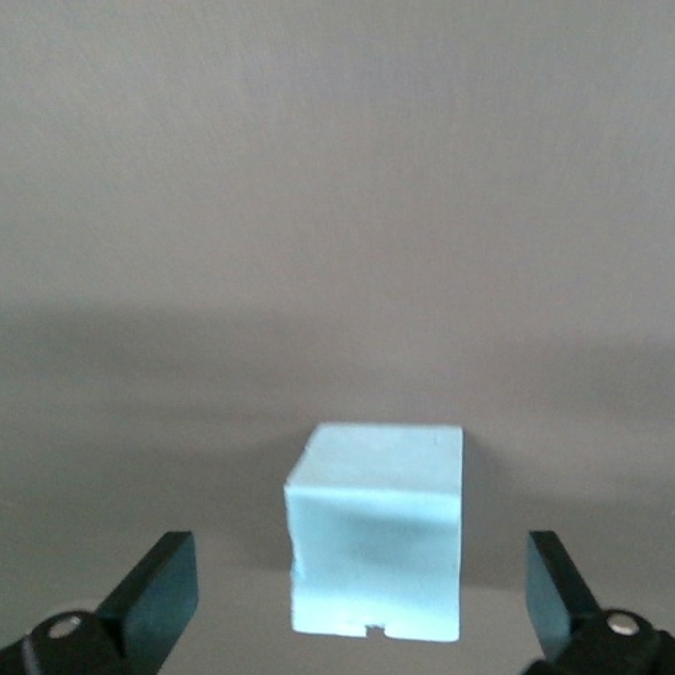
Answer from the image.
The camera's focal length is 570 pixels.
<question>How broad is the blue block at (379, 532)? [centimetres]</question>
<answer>Around 5.4 centimetres across.</answer>
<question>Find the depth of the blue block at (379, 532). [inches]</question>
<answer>That's 6.8 inches.</answer>
